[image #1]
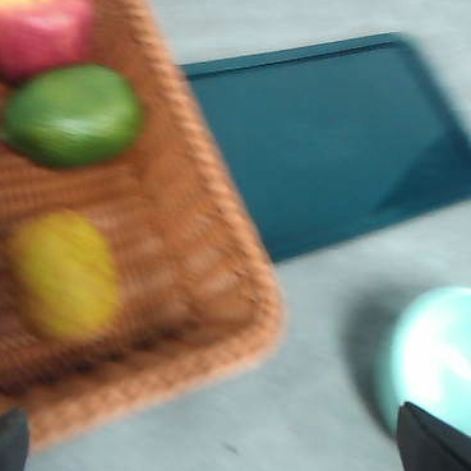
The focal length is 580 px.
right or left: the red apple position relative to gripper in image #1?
Left.
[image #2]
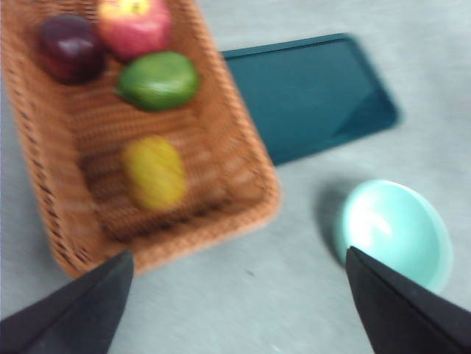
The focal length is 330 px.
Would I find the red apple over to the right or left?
Left.
